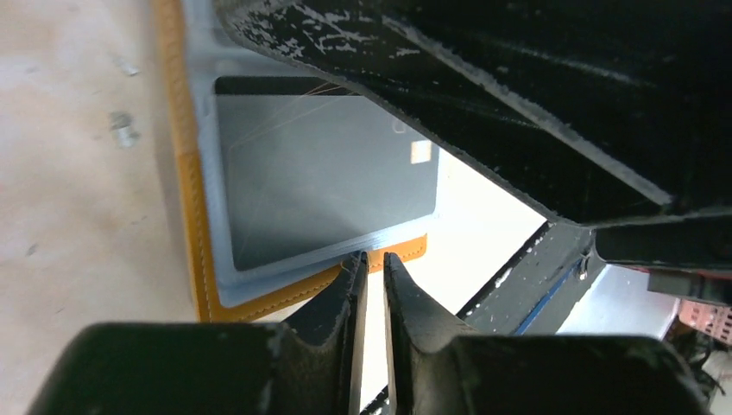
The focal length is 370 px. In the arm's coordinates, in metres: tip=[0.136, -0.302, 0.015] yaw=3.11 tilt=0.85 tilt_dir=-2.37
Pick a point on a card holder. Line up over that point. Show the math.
Card holder: at (192, 216)
Spot straight below the gripper: (370, 254)
Offset right in the picture ≈ -0.063 m
Offset up in the picture ≈ 0.029 m
Picture right, in the arm's axes = (cos(yaw), sin(yaw)) = (cos(3.11), sin(3.11)) = (-1.000, 0.032)
Picture up, in the arm's axes = (-sin(yaw), cos(yaw)) = (-0.032, -1.000)
Move = offset right * picture right + offset up * picture up = -0.063 * (-1.000, 0.032) + 0.029 * (-0.032, -1.000) = (0.062, -0.031) m
Goal = tip + move = (0.136, -0.302) + (0.062, -0.031) = (0.198, -0.333) m
Distance to move = sqrt(0.062^2 + (-0.031)^2) = 0.069 m
Lined up before moving (within 0.02 m)? 0.069 >= 0.02, so no
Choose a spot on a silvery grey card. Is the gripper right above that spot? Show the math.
Silvery grey card: at (319, 181)
Spot straight below the gripper: (370, 254)
Offset right in the picture ≈ -0.022 m
Offset up in the picture ≈ 0.033 m
Picture right, in the arm's axes = (cos(yaw), sin(yaw)) = (cos(3.11), sin(3.11)) = (-1.000, 0.032)
Picture up, in the arm's axes = (-sin(yaw), cos(yaw)) = (-0.032, -1.000)
Move = offset right * picture right + offset up * picture up = -0.022 * (-1.000, 0.032) + 0.033 * (-0.032, -1.000) = (0.021, -0.034) m
Goal = tip + move = (0.136, -0.302) + (0.021, -0.034) = (0.157, -0.336) m
Distance to move = sqrt(0.021^2 + (-0.034)^2) = 0.040 m
Lined up (within 0.02 m)? 0.040 >= 0.02, so no
